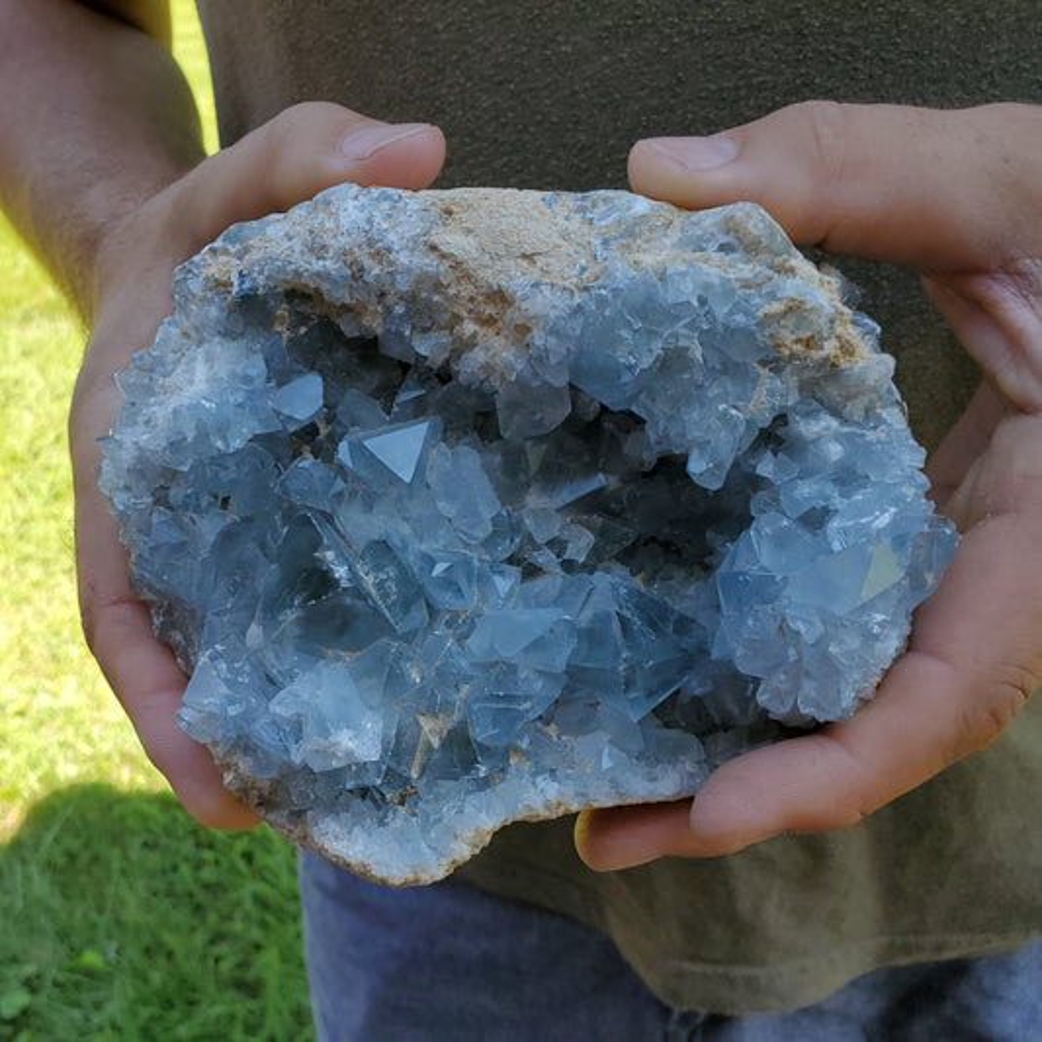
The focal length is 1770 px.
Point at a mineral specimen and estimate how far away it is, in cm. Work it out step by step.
Position in the image: (513, 509)
Endpoints: (126, 538), (923, 479)
Apparent size = √((923 − 126)² + (538 − 479)²) = 799 px
True size ≈ 16.3 cm
Depth = focal length × true size / apparent size = 1770 × 16.3 / 799 = 36.1 cm
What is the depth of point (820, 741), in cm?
36.2
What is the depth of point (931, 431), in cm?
46.9
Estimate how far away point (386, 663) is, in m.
0.36
